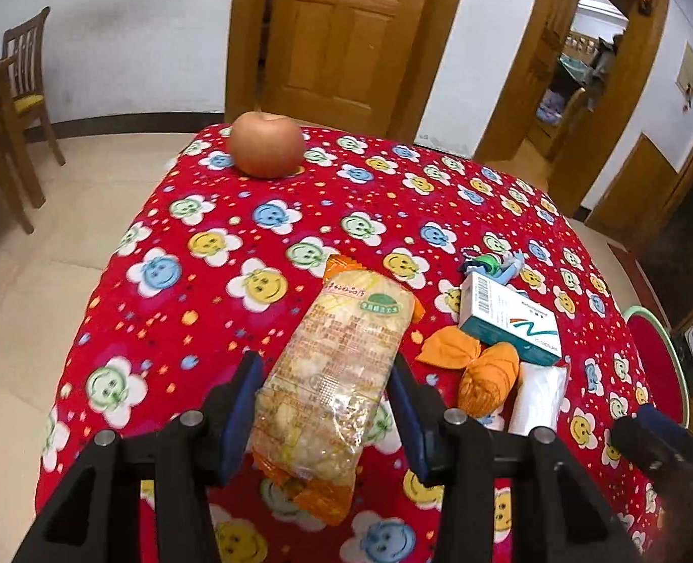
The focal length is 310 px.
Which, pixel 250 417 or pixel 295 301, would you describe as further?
pixel 295 301

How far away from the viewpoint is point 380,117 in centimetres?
154.3

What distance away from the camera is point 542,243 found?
326 mm

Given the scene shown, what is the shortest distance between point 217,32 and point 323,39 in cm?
57.3

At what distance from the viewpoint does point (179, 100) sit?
4.004 feet

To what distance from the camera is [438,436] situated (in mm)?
73

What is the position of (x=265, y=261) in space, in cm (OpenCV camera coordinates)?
(-5.7, -1.4, 21.2)

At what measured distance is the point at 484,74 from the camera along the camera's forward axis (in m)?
1.14

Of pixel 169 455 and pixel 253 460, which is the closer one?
pixel 169 455

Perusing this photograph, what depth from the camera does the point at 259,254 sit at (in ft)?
0.70

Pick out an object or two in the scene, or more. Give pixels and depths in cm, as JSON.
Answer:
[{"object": "orange crumpled wrapper", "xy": [488, 379], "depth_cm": 16.5}, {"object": "red flowered tablecloth", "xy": [210, 208], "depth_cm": 23.5}, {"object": "white plastic packet", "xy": [538, 399], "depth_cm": 15.2}, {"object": "apple", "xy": [267, 145], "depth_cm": 25.1}]

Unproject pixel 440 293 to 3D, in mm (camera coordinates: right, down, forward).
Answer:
(72, 9, 230)

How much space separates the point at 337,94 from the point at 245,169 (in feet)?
5.10

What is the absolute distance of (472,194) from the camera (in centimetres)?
35.0

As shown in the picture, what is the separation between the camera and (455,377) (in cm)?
18.7

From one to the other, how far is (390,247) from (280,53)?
67.37 inches

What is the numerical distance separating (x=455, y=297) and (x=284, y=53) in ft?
5.76

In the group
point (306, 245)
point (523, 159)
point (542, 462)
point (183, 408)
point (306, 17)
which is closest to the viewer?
point (542, 462)
